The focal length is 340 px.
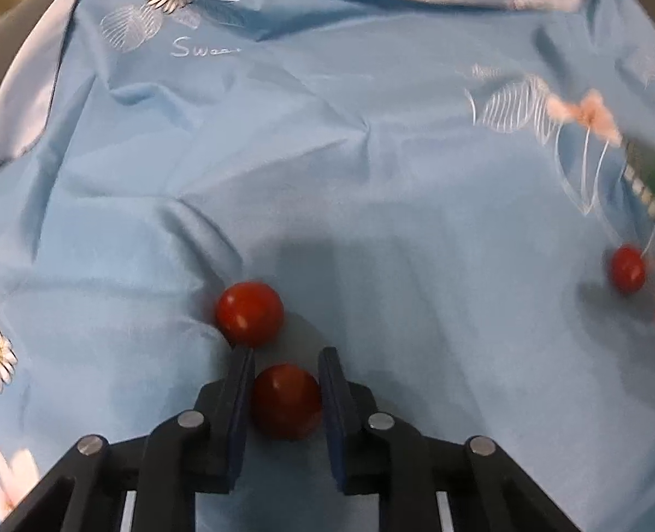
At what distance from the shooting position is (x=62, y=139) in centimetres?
22.8

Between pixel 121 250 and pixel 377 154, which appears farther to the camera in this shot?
pixel 377 154

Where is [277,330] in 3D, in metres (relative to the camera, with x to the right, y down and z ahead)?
(-0.021, 0.027, 0.136)

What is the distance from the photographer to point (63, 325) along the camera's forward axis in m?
0.12

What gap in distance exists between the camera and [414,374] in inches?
5.27

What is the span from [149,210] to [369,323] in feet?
0.38

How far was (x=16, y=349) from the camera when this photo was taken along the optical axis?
0.13 m

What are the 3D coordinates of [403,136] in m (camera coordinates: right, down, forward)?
(0.046, -0.075, 0.181)

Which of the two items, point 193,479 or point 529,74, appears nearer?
point 193,479

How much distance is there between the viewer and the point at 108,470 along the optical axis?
0.178 feet

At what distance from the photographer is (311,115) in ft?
0.60

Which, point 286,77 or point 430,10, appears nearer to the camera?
point 286,77

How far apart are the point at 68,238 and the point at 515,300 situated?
0.26 metres

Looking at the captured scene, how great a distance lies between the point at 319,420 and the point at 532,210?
171mm

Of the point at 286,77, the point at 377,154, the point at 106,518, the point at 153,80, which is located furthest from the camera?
the point at 153,80

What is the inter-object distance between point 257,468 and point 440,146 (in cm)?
19.4

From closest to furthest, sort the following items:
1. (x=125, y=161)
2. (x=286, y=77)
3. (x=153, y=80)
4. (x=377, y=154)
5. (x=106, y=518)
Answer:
(x=106, y=518) < (x=377, y=154) < (x=125, y=161) < (x=286, y=77) < (x=153, y=80)

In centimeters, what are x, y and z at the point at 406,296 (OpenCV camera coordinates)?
(3.7, 1.4, 15.3)

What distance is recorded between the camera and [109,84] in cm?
24.7

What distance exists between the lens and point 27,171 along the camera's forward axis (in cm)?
19.8

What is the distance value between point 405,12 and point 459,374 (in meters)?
0.48

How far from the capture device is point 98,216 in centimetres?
15.1

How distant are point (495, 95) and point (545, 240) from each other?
109 millimetres
